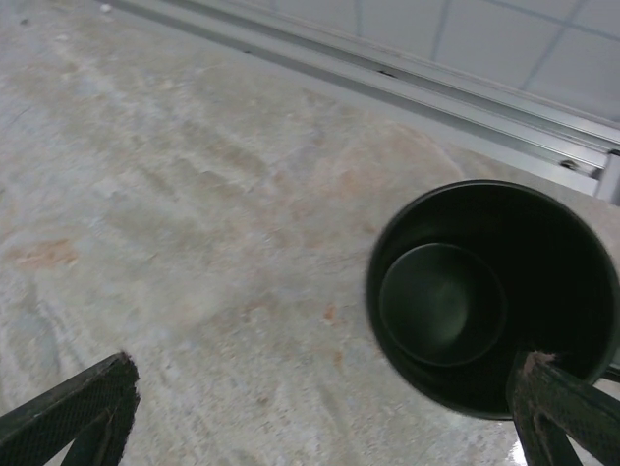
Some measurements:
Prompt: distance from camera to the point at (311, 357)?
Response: approx. 0.224 m

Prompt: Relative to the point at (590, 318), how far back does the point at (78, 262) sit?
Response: approx. 0.127 m

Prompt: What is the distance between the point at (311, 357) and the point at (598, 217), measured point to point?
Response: approx. 0.183 m

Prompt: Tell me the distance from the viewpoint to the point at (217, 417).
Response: approx. 0.225 m

